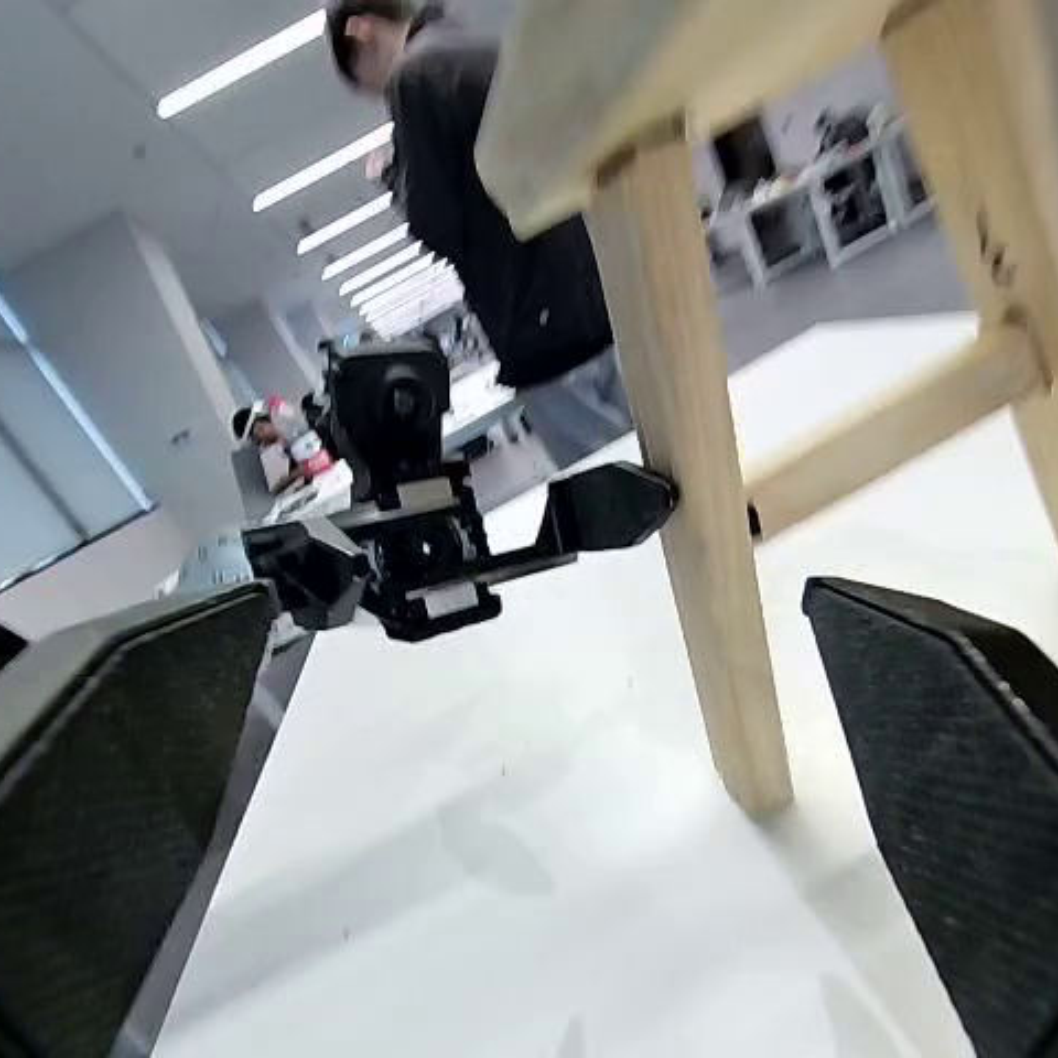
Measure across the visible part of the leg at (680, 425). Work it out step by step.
Actual size ≈ 22.7 cm
Edges: (633, 150), (745, 806)
Size in pixels = √((745 - 633)² + (806 - 150)²) = 665 px
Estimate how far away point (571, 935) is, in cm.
25.2
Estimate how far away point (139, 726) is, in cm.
6.8
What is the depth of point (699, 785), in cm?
29.0
